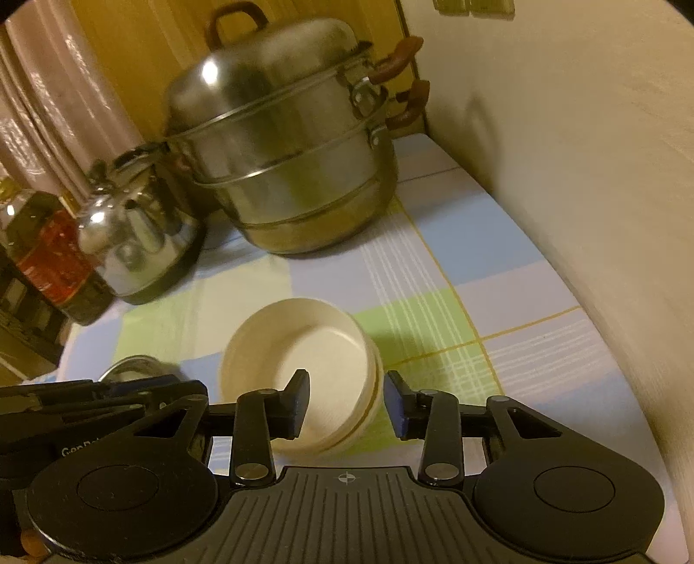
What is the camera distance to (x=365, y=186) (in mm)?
367

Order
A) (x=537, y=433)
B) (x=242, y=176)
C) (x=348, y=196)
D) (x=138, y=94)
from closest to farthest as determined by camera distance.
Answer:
(x=537, y=433) < (x=242, y=176) < (x=348, y=196) < (x=138, y=94)

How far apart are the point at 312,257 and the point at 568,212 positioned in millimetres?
320

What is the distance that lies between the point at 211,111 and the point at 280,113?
7.8cm

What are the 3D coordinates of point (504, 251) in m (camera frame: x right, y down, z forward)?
(0.184, -0.056, 0.343)

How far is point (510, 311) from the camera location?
297mm

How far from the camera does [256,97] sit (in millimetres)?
267

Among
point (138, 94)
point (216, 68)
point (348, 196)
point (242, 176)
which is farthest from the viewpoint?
point (138, 94)

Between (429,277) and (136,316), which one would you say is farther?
(136,316)

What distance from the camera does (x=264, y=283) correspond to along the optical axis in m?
0.430

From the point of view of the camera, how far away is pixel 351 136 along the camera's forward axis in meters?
0.316

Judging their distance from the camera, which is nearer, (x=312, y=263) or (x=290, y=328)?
(x=290, y=328)

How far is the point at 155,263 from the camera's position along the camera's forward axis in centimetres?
46.4

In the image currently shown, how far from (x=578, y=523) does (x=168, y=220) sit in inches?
22.17

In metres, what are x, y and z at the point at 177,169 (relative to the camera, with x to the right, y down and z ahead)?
(-0.298, -0.231, 0.486)

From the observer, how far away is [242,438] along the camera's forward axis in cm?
6.9

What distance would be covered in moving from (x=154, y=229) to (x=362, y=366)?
0.367 metres

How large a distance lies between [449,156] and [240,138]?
0.353 metres

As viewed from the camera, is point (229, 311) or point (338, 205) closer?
point (338, 205)

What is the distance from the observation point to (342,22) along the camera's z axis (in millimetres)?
256

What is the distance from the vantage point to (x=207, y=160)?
32.8 centimetres

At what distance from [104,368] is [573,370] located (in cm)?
65.1

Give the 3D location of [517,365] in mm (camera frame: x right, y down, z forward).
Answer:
(156, 60, 262)
